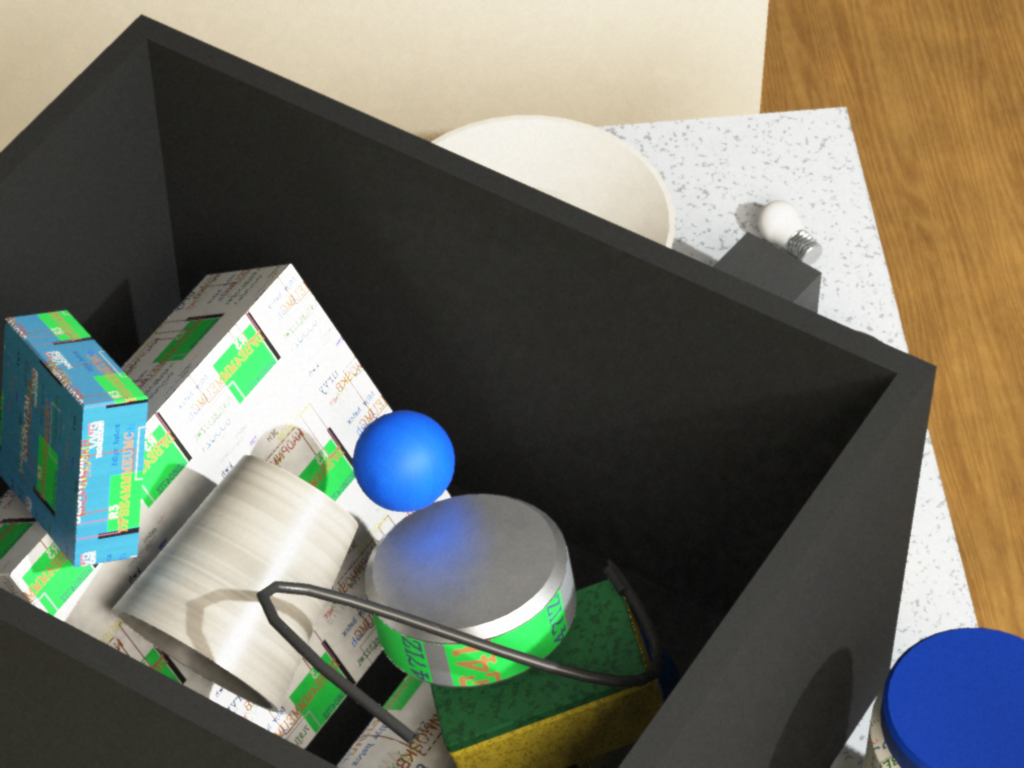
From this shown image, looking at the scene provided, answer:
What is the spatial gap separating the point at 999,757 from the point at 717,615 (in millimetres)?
249

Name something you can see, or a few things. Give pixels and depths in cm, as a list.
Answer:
- box (72, 437): 122.1 cm
- cup (227, 576): 123.4 cm

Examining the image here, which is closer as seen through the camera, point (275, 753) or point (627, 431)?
point (275, 753)

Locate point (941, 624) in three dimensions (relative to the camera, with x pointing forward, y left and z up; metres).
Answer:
(1.437, -0.201, -0.112)

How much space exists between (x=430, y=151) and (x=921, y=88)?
5.080 feet

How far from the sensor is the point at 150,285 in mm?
1477

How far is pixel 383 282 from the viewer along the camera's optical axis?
4.608 feet

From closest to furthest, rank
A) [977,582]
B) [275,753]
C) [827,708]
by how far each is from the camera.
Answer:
1. [275,753]
2. [827,708]
3. [977,582]

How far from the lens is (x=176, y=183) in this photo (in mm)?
1443

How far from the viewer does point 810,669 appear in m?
1.27

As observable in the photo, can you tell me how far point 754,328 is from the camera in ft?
4.20

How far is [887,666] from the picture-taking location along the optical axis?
140.5 cm

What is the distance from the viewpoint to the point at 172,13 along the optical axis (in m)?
1.91

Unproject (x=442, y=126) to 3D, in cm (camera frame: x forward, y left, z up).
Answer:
(201.0, 4.5, 16.8)

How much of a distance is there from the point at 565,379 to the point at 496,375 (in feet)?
0.14

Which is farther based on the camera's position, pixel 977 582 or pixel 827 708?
pixel 977 582

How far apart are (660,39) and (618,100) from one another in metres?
0.06

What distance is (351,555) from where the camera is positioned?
1.37m
